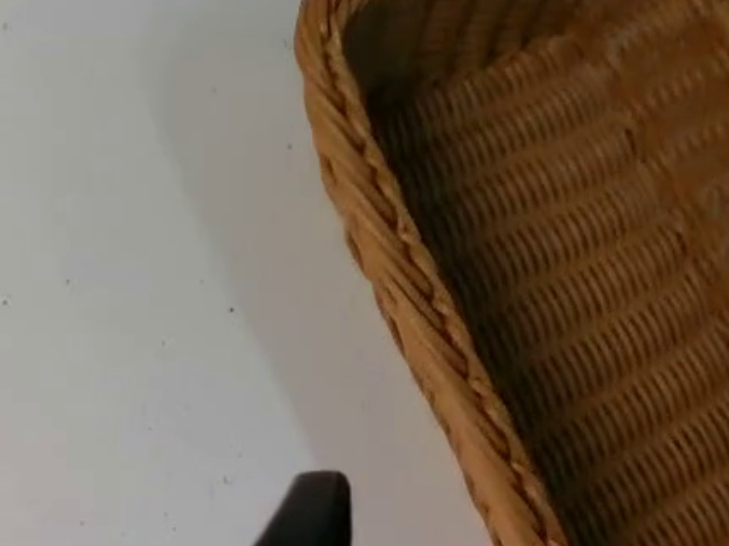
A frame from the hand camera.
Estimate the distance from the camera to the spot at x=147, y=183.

0.354 m.

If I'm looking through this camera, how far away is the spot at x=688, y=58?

Around 0.411 m.

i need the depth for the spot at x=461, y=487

It's about 0.369 m away.

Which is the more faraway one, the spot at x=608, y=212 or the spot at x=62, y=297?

Probably the spot at x=608, y=212.

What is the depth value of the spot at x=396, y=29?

Roughly 0.353 m from the viewpoint.

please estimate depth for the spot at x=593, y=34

Maybe 0.426 m.

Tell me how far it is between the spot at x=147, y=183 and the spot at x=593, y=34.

approx 0.194 m

